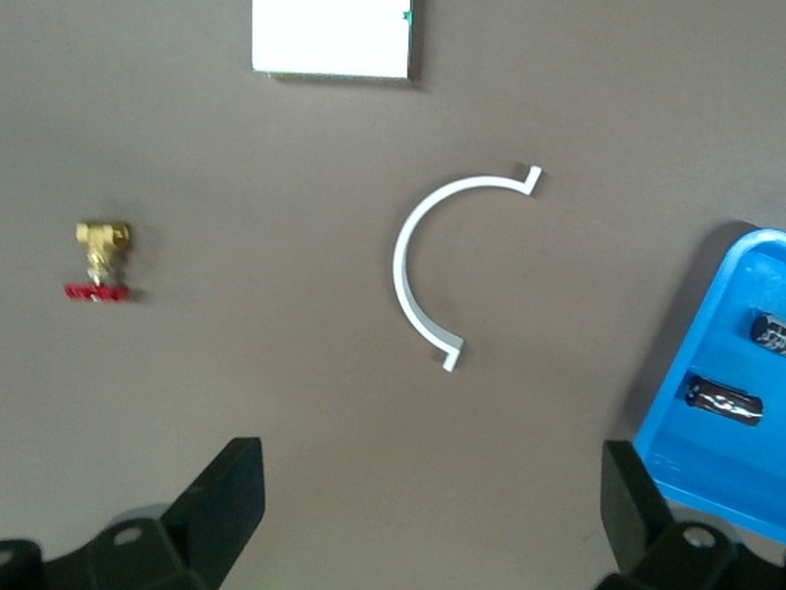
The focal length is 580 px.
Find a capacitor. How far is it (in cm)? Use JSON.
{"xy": [727, 400], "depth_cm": 51.7}
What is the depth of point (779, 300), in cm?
52.8
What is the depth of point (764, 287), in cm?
52.6
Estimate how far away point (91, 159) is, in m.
0.53
